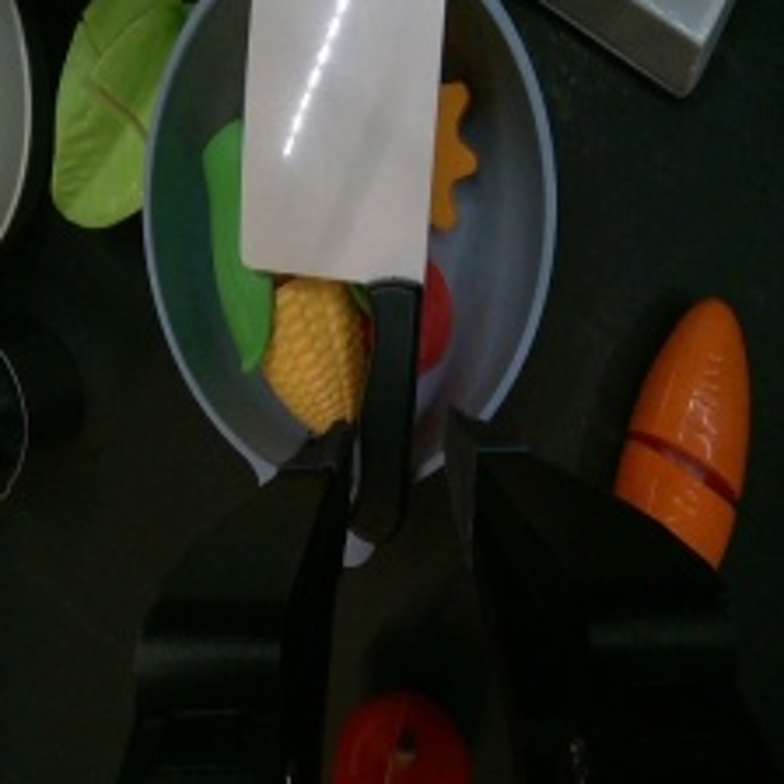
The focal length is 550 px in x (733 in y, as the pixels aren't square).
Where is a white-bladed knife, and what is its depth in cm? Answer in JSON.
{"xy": [348, 89], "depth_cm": 13.5}
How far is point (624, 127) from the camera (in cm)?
17.5
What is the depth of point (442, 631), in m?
0.21
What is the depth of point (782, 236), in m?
0.17
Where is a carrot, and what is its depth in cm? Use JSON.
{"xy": [691, 425], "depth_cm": 15.8}
